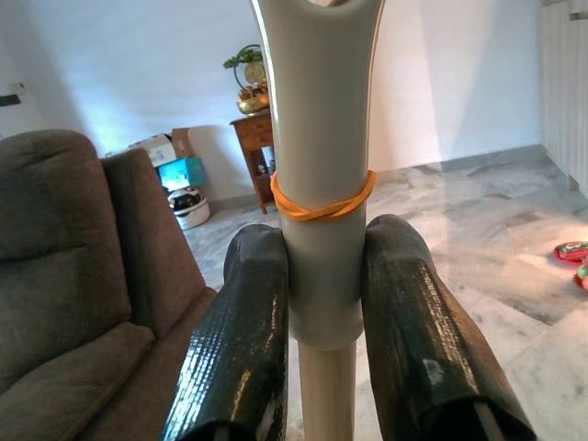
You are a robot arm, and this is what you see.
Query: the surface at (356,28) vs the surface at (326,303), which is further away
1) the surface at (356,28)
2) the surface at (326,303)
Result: 2
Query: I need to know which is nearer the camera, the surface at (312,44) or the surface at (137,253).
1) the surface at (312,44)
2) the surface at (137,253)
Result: 1
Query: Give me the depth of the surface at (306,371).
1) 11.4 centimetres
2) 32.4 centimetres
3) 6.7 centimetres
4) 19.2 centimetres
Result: 1
